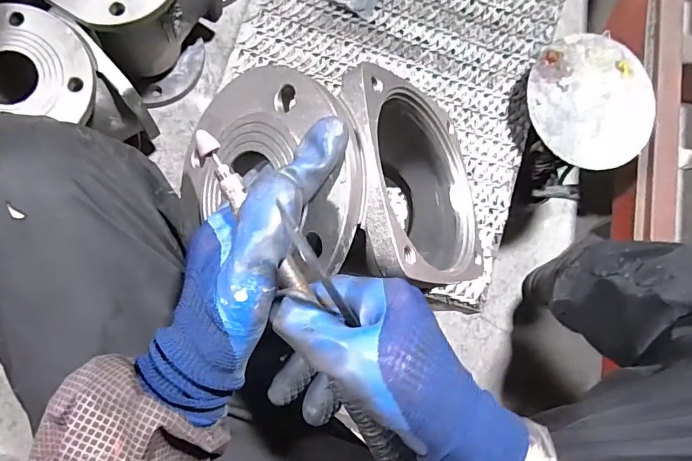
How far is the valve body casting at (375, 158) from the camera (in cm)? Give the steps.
Opposite edges: (180, 186), (470, 186)
Actual span ≈ 22.2 cm
Span in pixels = 470 - 180 = 290 px
Focal length ≈ 430 px
Distance from the camera = focal length × actual span / span in pixels = 430 × 22.2 / 290 = 32.9 cm
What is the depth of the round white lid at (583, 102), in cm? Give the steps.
Opposite edges: (591, 33), (591, 171)
Actual span ≈ 17.0 cm
Span in pixels = 171 - 33 = 138 px
Distance from the camera = focal length × actual span / span in pixels = 430 × 17.0 / 138 = 53.0 cm
